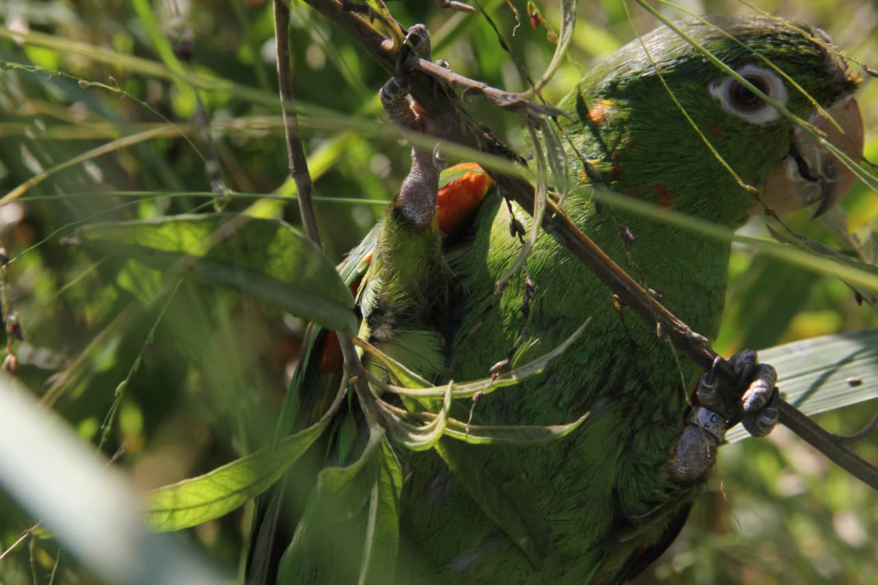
Input: How long is the green leaf @ column 234, row 261 please? [centimeters] Tell me briefly.
Output: Looks like 5.0 cm.
Input: Report the depth value at the green leaf @ column 234, row 261. [centimeters] Tell me briefly.
Output: 22.5 cm from the camera.
